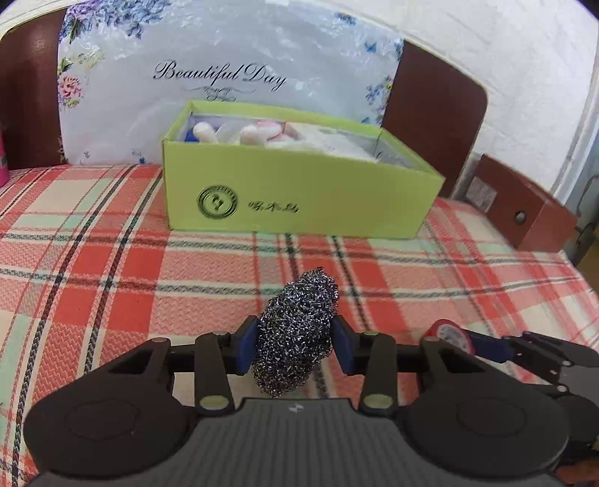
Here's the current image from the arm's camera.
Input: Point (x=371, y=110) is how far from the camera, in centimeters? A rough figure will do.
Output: Roughly 36 centimeters
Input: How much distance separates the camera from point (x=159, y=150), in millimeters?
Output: Roughly 344 millimeters
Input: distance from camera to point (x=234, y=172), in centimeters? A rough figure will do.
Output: Roughly 22 centimeters
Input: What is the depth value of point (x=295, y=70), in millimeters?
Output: Roughly 307 millimeters
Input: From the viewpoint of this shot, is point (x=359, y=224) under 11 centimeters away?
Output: Nope
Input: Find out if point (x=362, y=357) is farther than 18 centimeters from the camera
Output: Nope
